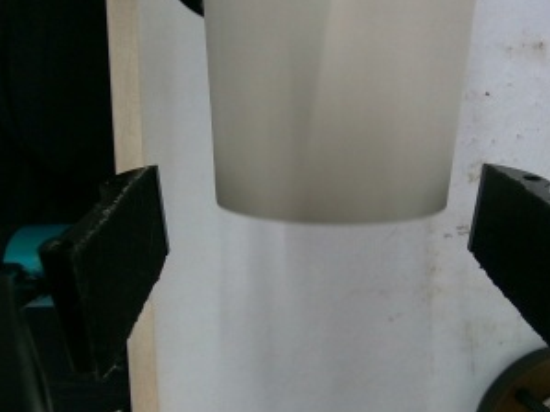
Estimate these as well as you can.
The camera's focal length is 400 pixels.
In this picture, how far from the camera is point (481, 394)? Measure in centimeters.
Looks like 21.0 centimetres.
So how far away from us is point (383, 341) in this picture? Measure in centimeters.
The camera is 20.6 centimetres from point (383, 341).
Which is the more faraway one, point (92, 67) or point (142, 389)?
Point (92, 67), by depth.
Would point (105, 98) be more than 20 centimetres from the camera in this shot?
yes
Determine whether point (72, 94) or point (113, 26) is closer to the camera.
point (113, 26)
